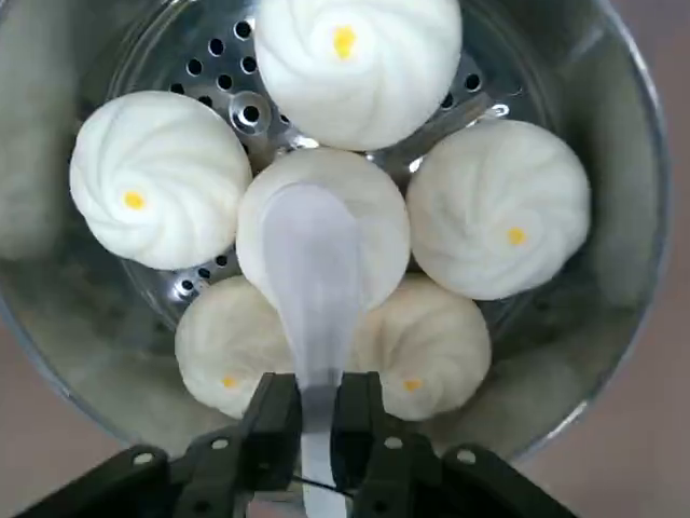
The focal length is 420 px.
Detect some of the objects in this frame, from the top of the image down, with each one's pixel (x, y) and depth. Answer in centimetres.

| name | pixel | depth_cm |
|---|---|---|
| white steamed bun | [364, 75] | 14.3 |
| white steamed bun | [160, 180] | 16.4 |
| white steamed bun | [370, 194] | 17.1 |
| white steamed bun | [496, 209] | 15.9 |
| stainless steel pot | [98, 326] | 20.8 |
| white steamed bun | [230, 337] | 20.0 |
| white steamed bun | [428, 344] | 19.2 |

